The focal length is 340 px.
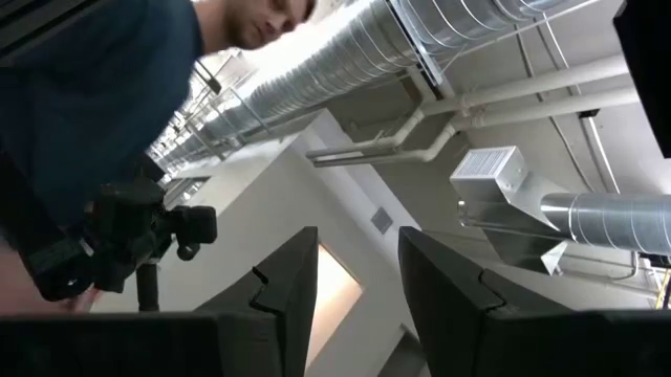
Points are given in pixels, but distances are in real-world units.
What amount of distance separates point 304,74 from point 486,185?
1.372 metres

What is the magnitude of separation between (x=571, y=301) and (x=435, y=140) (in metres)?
2.094

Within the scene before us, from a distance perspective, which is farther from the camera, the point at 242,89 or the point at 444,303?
the point at 242,89

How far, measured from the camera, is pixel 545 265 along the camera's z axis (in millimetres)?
2213

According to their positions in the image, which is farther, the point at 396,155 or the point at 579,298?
the point at 579,298

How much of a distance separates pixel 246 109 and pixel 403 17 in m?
1.930

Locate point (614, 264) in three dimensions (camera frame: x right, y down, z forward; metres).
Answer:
(2.064, 0.563, 2.475)

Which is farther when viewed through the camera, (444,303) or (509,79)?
(509,79)

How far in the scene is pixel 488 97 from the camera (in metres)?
1.978

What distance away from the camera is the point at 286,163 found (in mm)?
3085

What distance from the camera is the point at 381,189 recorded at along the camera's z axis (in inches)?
142.65

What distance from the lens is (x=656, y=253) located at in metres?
1.676

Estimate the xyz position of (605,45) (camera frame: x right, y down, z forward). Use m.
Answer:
(1.295, -0.678, 1.608)

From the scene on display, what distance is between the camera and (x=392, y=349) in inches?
149.73

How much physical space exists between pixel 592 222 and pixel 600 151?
0.503 meters

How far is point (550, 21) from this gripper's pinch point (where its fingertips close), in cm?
210.2

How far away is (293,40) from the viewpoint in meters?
2.350

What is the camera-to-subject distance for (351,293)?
11.686ft

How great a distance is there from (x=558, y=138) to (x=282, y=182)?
6.921 feet

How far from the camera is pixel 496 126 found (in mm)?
2417

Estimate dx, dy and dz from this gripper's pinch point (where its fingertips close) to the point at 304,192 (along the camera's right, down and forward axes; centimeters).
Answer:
(-27.8, 2.2, 305.8)

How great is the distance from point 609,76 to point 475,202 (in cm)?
101.7

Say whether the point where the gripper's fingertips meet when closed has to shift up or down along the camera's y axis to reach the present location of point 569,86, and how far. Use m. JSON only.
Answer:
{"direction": "up", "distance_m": 0.560}

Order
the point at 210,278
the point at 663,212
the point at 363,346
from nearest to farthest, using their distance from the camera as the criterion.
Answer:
the point at 663,212 < the point at 210,278 < the point at 363,346

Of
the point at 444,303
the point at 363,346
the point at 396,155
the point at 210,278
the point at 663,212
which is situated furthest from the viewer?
the point at 363,346

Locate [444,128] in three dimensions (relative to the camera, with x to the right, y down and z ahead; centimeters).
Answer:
(74.7, -40.3, 230.6)

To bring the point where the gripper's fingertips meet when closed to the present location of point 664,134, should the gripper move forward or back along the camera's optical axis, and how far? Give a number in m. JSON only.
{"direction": "forward", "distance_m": 0.418}
